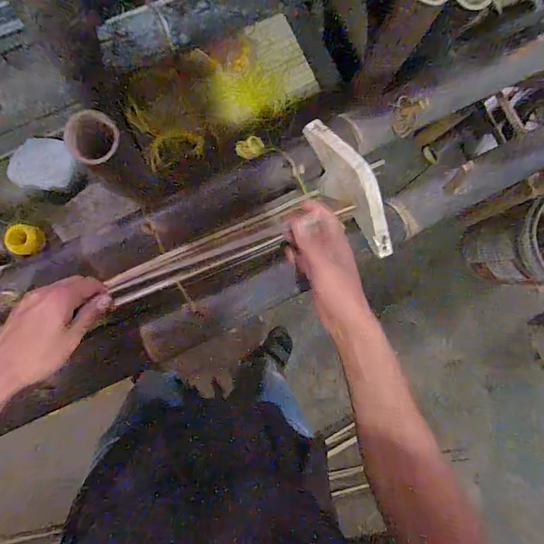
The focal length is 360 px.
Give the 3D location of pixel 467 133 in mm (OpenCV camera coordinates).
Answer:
(277, -196, 516)

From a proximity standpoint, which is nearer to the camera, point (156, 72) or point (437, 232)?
point (437, 232)

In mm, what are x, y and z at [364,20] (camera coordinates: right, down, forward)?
(196, -534, 773)

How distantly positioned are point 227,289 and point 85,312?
0.537 ft

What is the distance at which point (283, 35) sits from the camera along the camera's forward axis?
2.759 feet

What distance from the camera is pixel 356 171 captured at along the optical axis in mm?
417

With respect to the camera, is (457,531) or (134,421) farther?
(134,421)

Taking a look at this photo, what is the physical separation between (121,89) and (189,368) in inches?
19.22

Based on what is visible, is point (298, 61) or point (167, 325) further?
point (298, 61)

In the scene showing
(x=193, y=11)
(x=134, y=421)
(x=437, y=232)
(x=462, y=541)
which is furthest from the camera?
(x=193, y=11)

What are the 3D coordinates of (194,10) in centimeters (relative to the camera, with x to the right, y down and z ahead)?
(-13.2, -44.3, 61.7)

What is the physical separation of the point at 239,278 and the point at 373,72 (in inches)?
24.39

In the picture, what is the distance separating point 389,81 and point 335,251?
603 millimetres

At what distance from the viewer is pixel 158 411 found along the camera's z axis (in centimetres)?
42.6

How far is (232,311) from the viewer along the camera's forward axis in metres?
0.462

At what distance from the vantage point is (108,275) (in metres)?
0.456

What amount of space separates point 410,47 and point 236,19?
13.74 inches

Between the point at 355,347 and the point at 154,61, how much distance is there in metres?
0.595

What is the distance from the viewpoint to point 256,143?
52.3 cm

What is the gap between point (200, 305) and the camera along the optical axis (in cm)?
45.9

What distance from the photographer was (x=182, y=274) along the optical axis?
17.82 inches

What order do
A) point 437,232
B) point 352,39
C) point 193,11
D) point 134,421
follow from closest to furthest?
1. point 134,421
2. point 437,232
3. point 193,11
4. point 352,39

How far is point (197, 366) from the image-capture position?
45.2 cm
